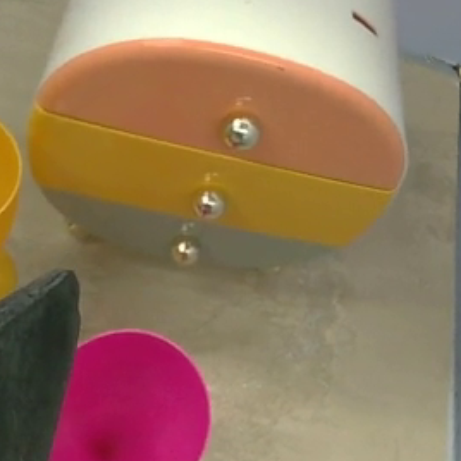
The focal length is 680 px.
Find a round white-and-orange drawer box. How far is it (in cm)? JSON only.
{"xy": [219, 117], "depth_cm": 36.7}
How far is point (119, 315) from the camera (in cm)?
51.2
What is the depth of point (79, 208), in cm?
46.2
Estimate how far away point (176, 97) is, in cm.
35.6
